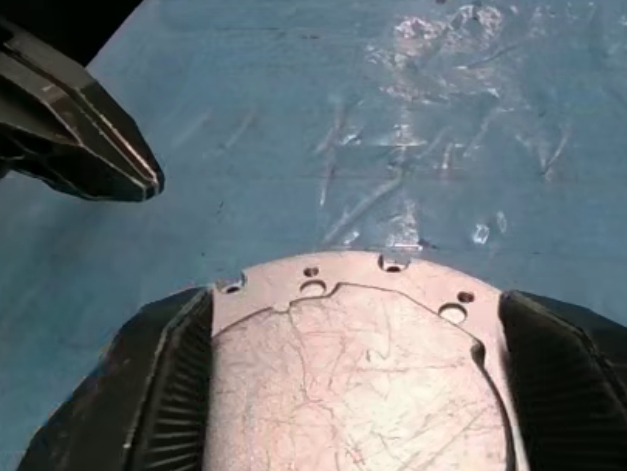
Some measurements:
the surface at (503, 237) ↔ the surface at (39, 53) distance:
13.8 centimeters
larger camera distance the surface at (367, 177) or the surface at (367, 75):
the surface at (367, 75)
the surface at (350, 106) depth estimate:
24.5 centimeters
